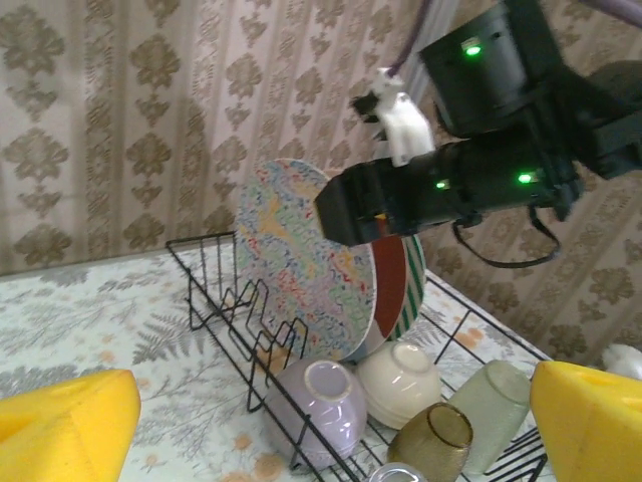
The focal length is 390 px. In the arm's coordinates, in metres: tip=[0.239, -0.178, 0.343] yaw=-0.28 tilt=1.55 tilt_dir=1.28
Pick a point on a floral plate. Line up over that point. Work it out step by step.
Floral plate: pixel (297, 261)
Where the gripper would land: below the image
Gap right in the image ≈ 0.012 m
Gap up in the image ≈ 0.371 m
Image right, in the arm's axes = (cos(yaw), sin(yaw)) = (cos(-0.28), sin(-0.28)) = (0.961, -0.276)
Image up, in the arm's axes = (-sin(yaw), cos(yaw)) = (0.276, 0.961)
Move = gap right * image right + gap up * image up = 0.012 * (0.961, -0.276) + 0.371 * (0.276, 0.961) = (0.114, 0.353) m
New position = tip + move = (0.239, -0.178) + (0.114, 0.353) = (0.353, 0.175) m
Distance to move = sqrt(0.114^2 + 0.353^2) = 0.371 m
Lined up to begin with (within 0.02 m)? 0.371 >= 0.02, so no
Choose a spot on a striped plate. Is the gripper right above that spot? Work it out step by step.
Striped plate: pixel (409, 290)
Where the gripper would land: below the image
Gap right in the image ≈ 0.152 m
Gap up in the image ≈ 0.332 m
Image right, in the arm's axes = (cos(yaw), sin(yaw)) = (cos(-0.28), sin(-0.28)) = (0.961, -0.276)
Image up, in the arm's axes = (-sin(yaw), cos(yaw)) = (0.276, 0.961)
Move = gap right * image right + gap up * image up = 0.152 * (0.961, -0.276) + 0.332 * (0.276, 0.961) = (0.238, 0.277) m
New position = tip + move = (0.239, -0.178) + (0.238, 0.277) = (0.477, 0.099) m
Distance to move = sqrt(0.238^2 + 0.277^2) = 0.365 m
Lined up (within 0.02 m)? 0.365 >= 0.02, so no
